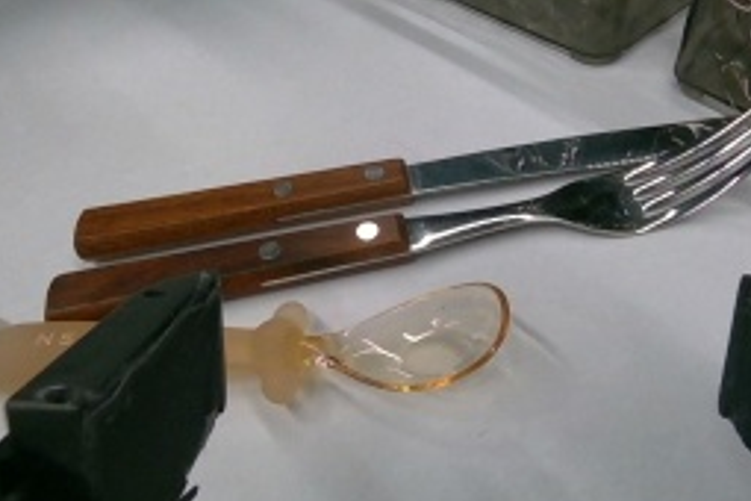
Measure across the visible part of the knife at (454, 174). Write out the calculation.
Actual span ≈ 18.7 cm
Edge pixels: (73, 237), (707, 133)
Span in pixels = √((707 − 73)² + (237 − 133)²) = 642 px
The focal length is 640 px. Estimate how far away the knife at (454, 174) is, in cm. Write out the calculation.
Depth = focal length × actual span / span in pixels = 640 × 18.7 / 642 = 18.6 cm
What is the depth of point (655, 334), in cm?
15.2
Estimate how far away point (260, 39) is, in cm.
26.1
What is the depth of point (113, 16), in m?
0.290
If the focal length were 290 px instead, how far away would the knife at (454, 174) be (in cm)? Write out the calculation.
Depth = focal length × actual span / span in pixels = 290 × 18.7 / 642 = 8.4 cm
